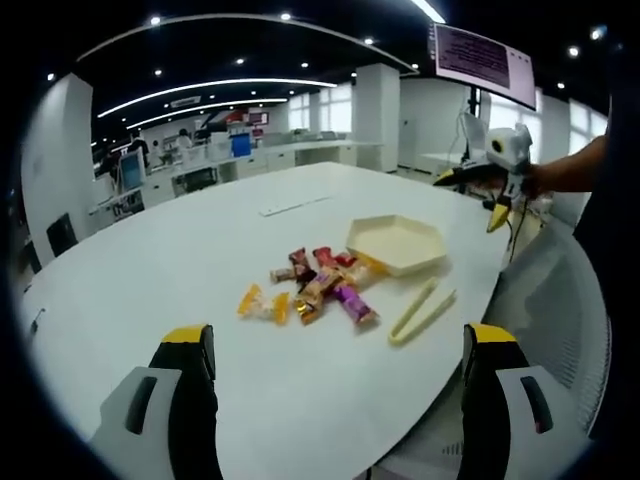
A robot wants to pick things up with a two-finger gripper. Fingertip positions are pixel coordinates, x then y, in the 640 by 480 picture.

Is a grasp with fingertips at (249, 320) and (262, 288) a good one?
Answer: Yes

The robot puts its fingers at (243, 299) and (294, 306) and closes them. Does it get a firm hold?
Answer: Yes

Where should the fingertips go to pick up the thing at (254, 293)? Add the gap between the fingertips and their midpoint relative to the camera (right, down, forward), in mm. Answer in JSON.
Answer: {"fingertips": [[235, 308], [292, 312]], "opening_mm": 90, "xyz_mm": [-107, 107, 280]}

